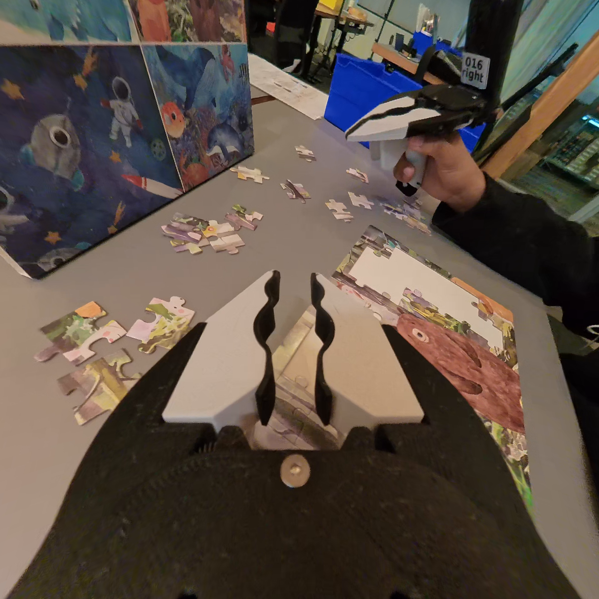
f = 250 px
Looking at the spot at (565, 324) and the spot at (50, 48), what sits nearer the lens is the spot at (50, 48).
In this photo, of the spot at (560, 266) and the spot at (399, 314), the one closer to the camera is the spot at (399, 314).
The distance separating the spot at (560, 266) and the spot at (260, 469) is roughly 48.1 centimetres.
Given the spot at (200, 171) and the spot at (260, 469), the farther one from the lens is the spot at (200, 171).
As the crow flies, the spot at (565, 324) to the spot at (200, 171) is 54.3 centimetres.
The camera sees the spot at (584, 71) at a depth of 176.8 centimetres.
